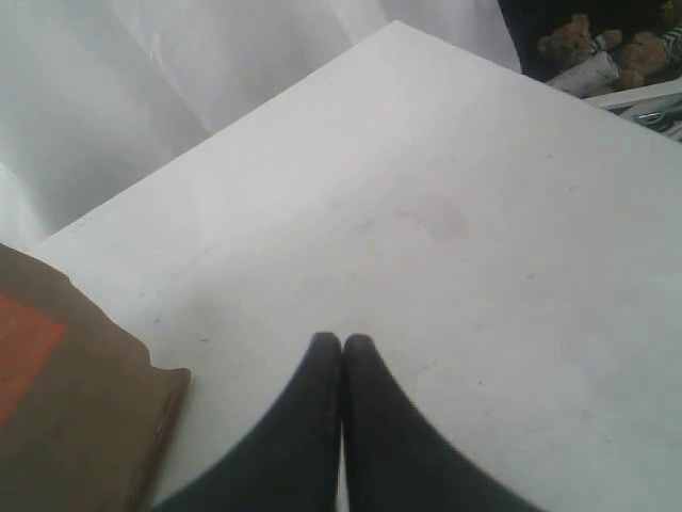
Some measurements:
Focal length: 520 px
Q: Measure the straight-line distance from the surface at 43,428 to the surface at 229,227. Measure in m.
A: Estimated: 0.26 metres.
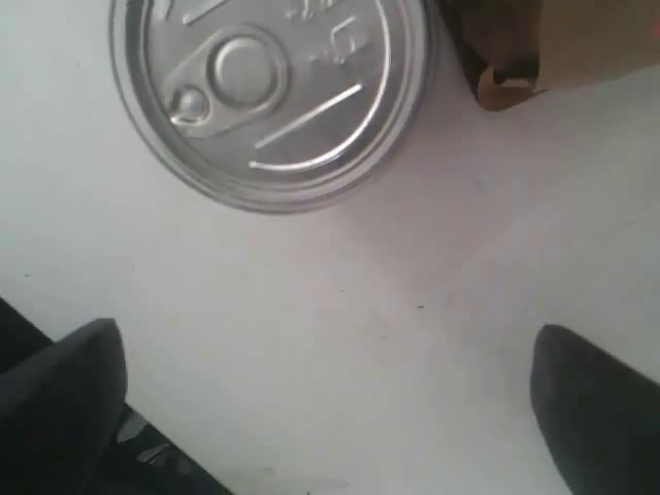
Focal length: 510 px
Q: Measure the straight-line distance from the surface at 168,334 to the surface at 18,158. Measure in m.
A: Estimated: 0.12 metres.
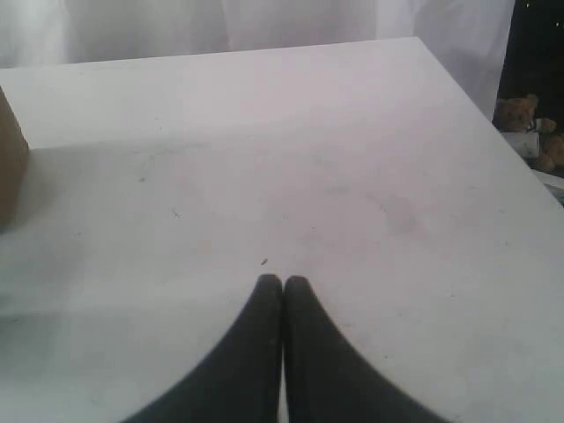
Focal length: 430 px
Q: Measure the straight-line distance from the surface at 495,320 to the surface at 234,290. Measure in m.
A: Estimated: 0.18 metres.
